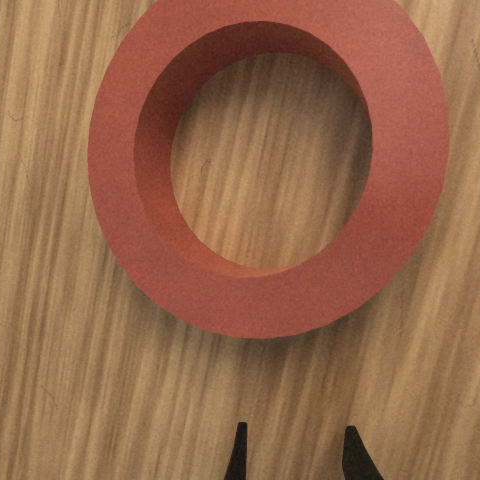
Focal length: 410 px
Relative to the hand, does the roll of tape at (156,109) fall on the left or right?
left

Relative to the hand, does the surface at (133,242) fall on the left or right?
left

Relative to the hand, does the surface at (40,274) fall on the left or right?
left

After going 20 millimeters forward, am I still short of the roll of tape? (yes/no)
yes

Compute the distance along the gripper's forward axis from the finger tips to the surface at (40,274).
55 millimeters

